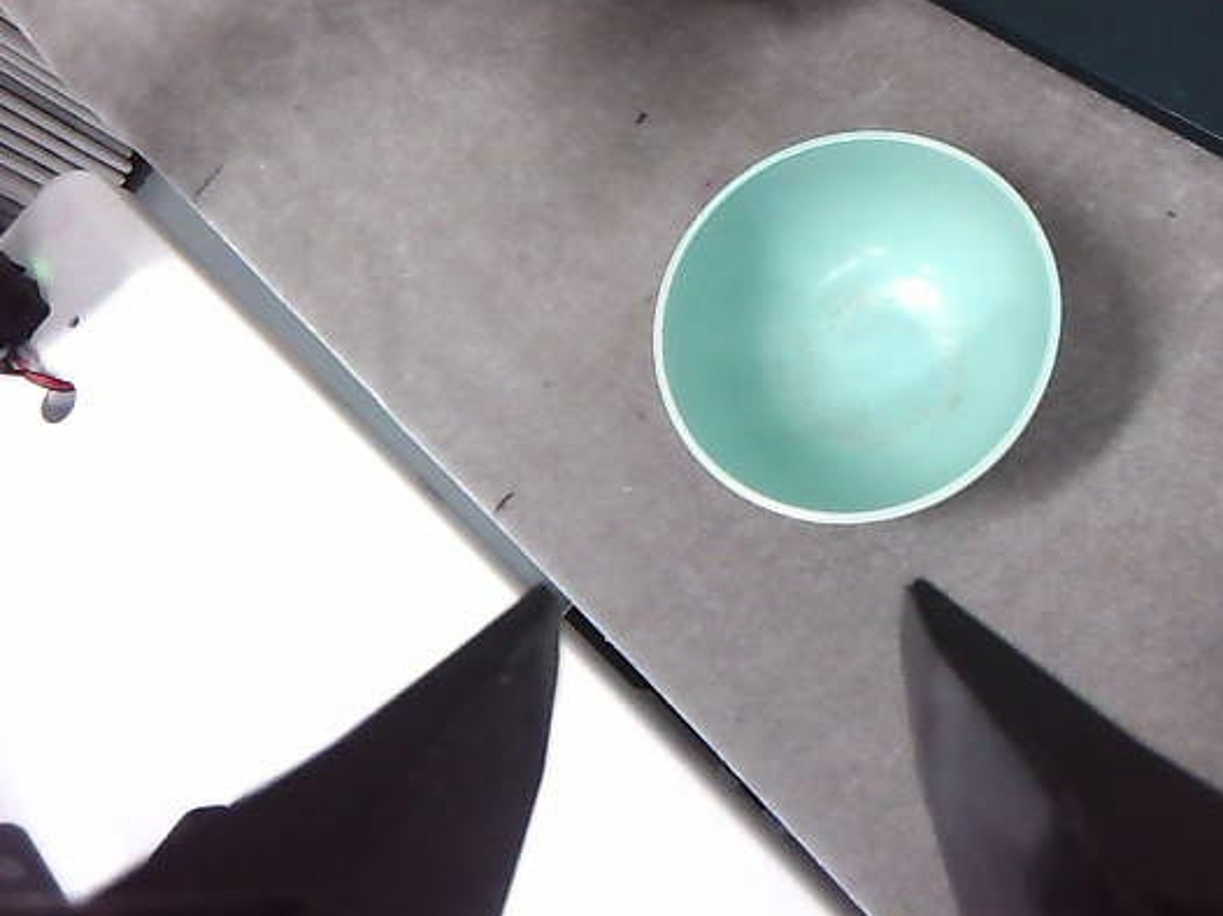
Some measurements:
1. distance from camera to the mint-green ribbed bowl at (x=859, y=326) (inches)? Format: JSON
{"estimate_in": 14.2}
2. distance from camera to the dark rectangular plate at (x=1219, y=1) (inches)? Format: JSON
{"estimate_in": 13.9}
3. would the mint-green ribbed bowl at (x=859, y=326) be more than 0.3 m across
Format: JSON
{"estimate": false}
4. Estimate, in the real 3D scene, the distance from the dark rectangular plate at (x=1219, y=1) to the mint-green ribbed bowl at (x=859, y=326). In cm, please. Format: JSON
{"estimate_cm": 16.1}
